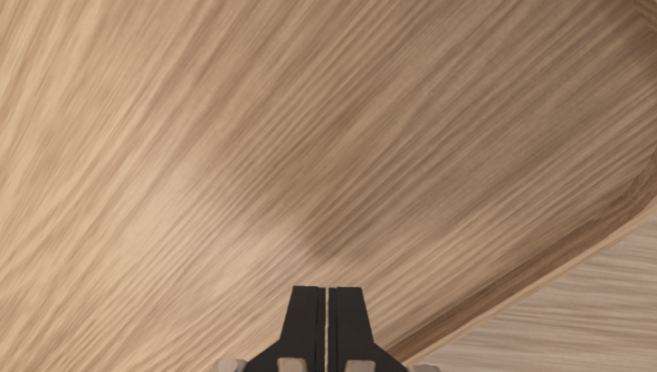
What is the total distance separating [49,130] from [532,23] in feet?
0.429

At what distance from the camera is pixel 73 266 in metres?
0.135

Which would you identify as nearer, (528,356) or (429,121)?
(429,121)

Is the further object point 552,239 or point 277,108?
point 552,239

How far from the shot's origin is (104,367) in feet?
0.543

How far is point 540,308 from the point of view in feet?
0.534

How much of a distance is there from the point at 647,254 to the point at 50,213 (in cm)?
20.7

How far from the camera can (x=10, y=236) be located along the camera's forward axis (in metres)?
0.127

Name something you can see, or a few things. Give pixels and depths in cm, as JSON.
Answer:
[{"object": "tray", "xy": [271, 167], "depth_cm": 11.9}]

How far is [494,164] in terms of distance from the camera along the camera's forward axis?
4.82 inches

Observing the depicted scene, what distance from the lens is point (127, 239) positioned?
13.0 centimetres

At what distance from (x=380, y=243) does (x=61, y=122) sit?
103 mm

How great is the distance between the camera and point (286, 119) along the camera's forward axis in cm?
11.1

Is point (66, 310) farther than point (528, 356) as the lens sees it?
No

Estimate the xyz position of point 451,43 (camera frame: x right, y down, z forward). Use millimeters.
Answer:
(31, -36, 103)

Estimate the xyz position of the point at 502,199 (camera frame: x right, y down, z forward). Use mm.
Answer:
(55, 4, 130)

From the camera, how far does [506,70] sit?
10.8 centimetres

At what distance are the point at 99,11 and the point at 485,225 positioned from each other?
4.99 inches
